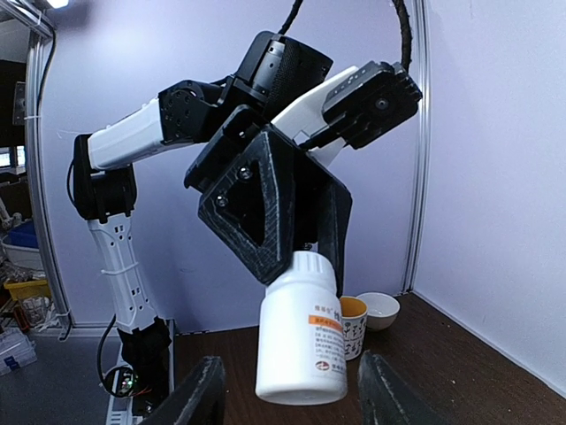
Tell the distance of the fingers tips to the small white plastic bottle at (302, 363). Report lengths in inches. About 0.3in.
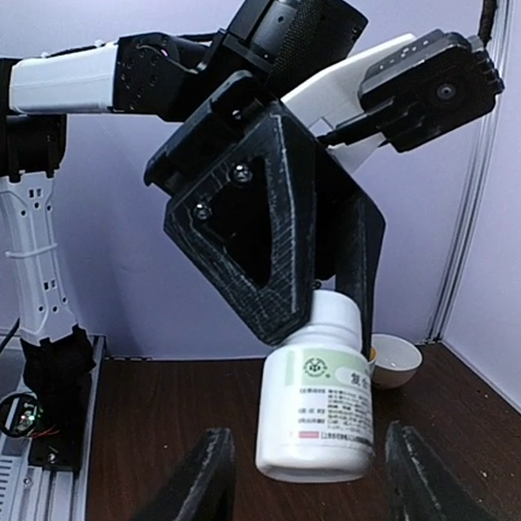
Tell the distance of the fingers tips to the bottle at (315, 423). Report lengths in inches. About 0.4in.
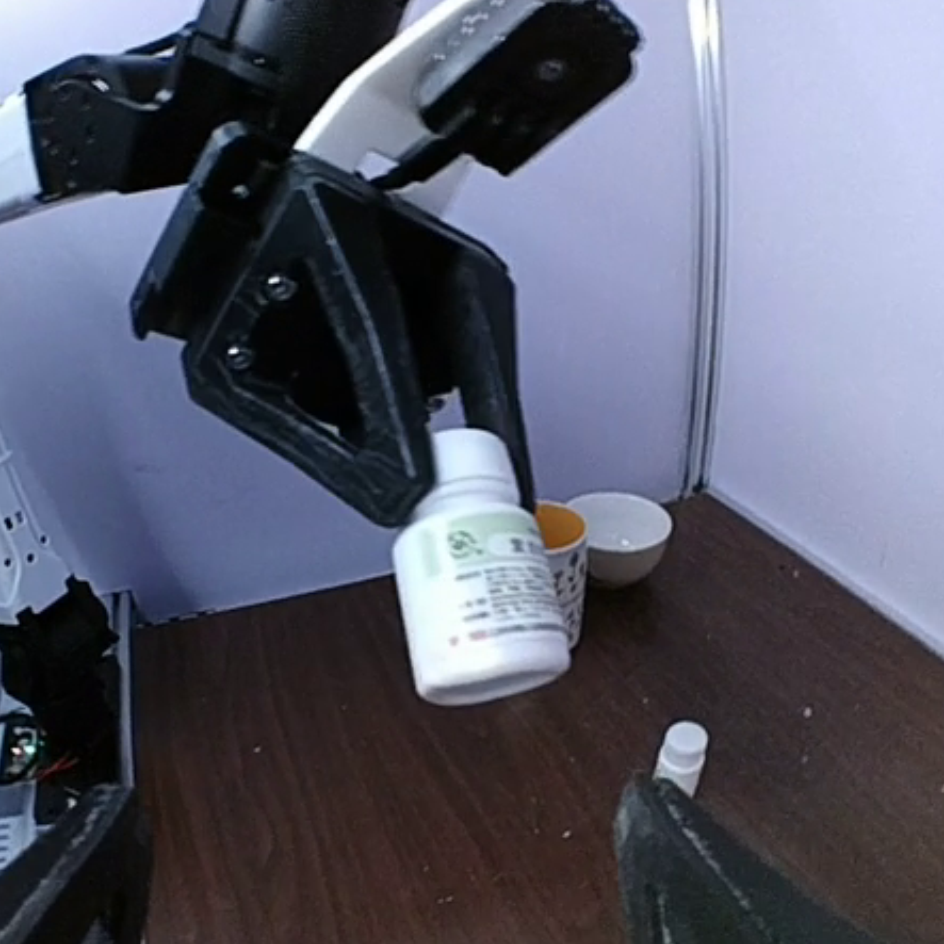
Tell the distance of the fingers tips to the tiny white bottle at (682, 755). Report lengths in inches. About 16.4in.
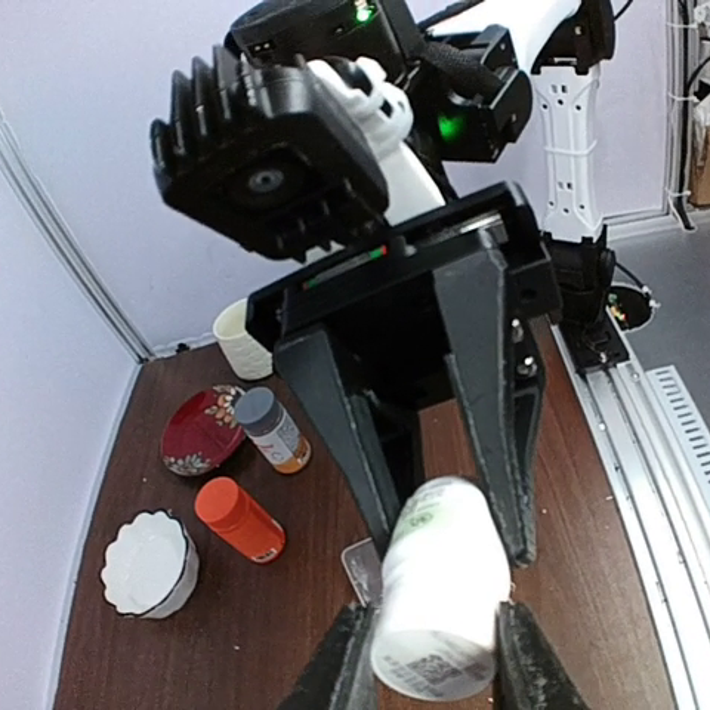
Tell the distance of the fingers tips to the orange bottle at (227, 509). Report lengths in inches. About 16.0in.
